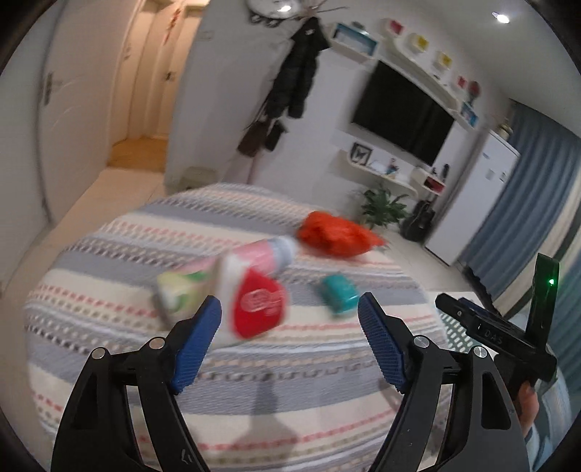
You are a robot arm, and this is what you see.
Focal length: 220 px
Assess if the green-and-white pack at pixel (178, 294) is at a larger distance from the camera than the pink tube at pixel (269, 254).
No.
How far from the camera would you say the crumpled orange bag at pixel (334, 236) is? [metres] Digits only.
0.331
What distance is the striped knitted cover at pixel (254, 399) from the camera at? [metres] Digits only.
0.166
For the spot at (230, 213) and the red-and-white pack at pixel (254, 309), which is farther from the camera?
spot at (230, 213)
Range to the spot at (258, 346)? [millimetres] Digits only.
211
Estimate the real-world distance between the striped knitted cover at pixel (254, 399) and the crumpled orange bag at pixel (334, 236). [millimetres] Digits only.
245
